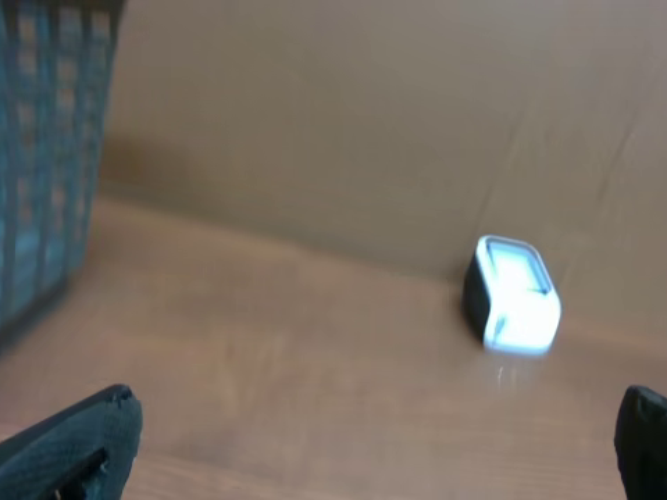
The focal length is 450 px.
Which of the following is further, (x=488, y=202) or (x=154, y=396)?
(x=488, y=202)

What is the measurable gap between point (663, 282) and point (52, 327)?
744mm

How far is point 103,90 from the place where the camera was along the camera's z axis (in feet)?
1.187

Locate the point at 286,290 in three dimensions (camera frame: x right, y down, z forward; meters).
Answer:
(-0.053, 0.048, 0.534)

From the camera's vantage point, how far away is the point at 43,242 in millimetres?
342

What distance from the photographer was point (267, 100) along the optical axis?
1.931ft

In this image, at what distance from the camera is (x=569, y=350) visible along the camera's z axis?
54.2 centimetres

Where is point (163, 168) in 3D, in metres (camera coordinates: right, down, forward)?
(-0.232, -0.111, 0.642)

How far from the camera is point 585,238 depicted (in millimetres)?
600

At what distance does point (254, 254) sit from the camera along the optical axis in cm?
60.0

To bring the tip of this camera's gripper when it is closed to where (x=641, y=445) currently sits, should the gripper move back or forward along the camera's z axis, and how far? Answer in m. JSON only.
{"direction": "back", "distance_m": 0.021}

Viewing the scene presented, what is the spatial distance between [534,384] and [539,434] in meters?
0.077

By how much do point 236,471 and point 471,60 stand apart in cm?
50.0

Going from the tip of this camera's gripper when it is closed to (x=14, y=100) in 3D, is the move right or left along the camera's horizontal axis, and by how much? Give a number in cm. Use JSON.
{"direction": "left", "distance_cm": 18.0}

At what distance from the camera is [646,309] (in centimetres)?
62.7

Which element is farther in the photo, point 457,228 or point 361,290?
point 457,228

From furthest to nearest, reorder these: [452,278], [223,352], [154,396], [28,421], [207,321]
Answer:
1. [452,278]
2. [207,321]
3. [223,352]
4. [154,396]
5. [28,421]

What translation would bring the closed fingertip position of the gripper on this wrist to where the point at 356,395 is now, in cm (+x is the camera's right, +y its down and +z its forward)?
(1.3, 9.3, 30.0)

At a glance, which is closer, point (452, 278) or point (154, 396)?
point (154, 396)

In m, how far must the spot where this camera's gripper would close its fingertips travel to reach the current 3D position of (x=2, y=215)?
0.284

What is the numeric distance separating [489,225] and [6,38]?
53.6 centimetres

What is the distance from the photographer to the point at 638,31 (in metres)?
0.497

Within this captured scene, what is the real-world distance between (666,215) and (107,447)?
700 millimetres

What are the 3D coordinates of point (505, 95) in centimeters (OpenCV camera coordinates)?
(21.4, -19.3, 54.6)

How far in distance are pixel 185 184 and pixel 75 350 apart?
1.047 ft

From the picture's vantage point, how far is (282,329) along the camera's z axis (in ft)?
1.508

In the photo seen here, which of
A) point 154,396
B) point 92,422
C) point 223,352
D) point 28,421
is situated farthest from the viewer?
point 223,352
